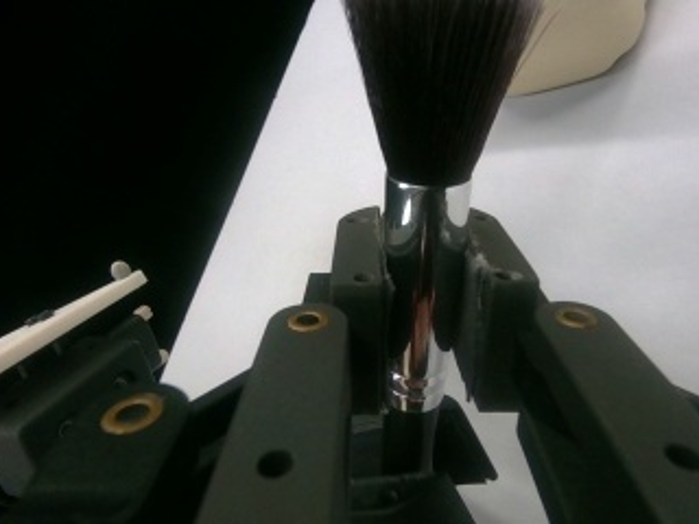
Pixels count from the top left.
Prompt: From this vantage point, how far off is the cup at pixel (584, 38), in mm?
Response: 181 millimeters

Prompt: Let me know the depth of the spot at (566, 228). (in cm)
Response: 19.1 centimeters

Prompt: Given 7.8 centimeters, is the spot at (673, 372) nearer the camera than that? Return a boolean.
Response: False

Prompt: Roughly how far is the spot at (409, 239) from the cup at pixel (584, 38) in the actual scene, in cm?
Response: 15.2 centimeters

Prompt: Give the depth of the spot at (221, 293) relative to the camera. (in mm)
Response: 435 millimeters

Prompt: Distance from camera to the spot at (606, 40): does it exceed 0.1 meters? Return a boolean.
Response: True

